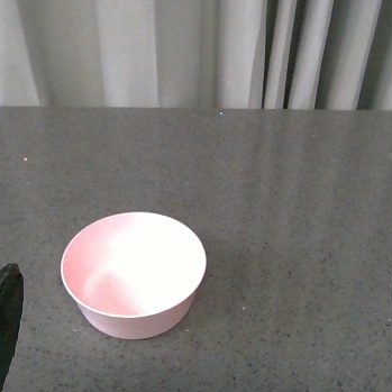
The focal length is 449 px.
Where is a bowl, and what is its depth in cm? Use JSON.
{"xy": [134, 278], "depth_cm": 40.9}
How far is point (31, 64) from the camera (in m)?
0.696
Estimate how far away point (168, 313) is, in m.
0.341
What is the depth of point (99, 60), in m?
0.702
